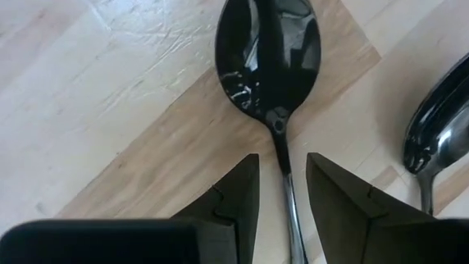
Query: If this photo were mirrored side-to-side, on which side of centre would the metal spoon seen at (460, 109) be: left or right?
Result: left
Query: Which of the metal spoon seen at (460, 109) or the dark spoon seen at (269, 41) could be slid left, as the camera sees it, without getting any closer to the other?
Result: the dark spoon
